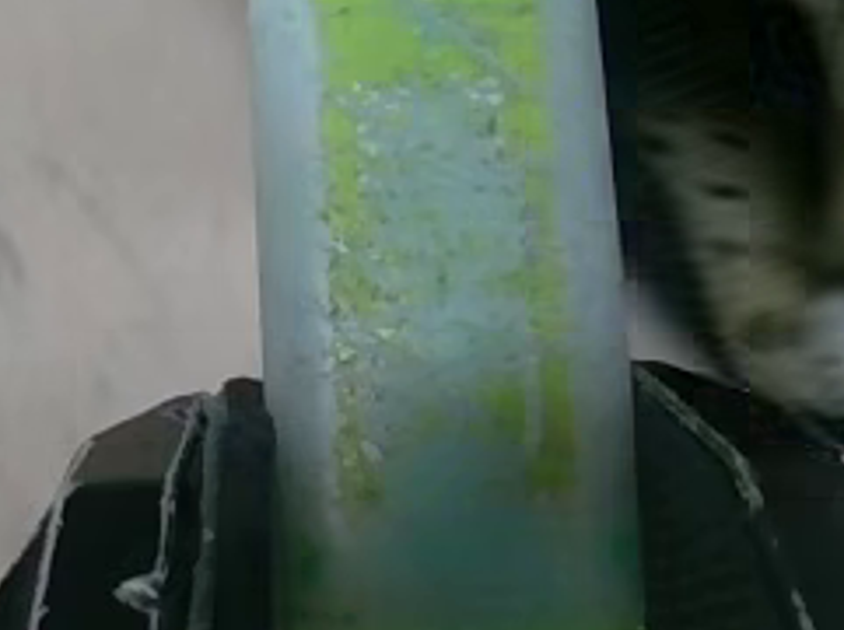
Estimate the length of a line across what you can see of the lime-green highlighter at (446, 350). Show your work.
True size ≈ 2.3 cm
Endpoints: (266, 360), (622, 341)
Size in the image = √((622 − 266)² + (360 − 341)²) = 357 px
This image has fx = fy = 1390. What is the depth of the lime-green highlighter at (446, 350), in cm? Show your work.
Distance from the camera = focal length × true size / size in the image = 1390 × 2.3 / 357 = 9.0 cm
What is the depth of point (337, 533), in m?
0.086
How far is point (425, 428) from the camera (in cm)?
8.7
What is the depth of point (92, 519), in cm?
7.6
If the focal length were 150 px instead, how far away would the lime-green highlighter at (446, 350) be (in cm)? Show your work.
Distance from the camera = focal length × true size / size in the image = 150 × 2.3 / 357 = 1.0 cm
